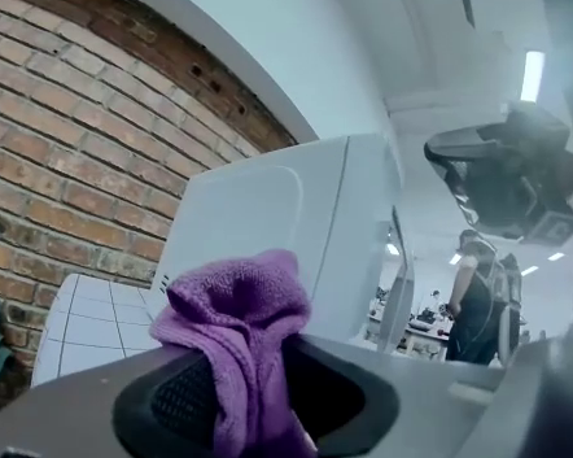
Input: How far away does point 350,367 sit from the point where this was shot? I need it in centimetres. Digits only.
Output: 6.6
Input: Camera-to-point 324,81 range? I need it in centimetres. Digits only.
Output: 77.7
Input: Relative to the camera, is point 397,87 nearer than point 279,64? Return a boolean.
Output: False
